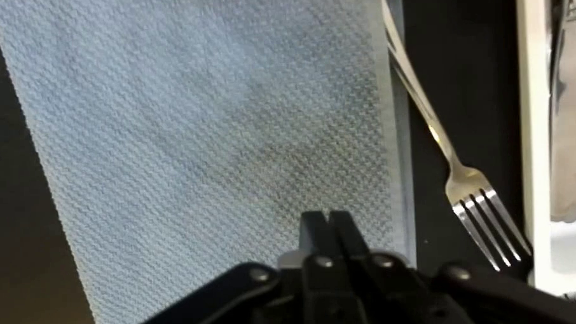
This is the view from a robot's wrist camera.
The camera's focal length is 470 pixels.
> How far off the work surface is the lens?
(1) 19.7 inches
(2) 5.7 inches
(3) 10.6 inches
(3) 10.6 inches
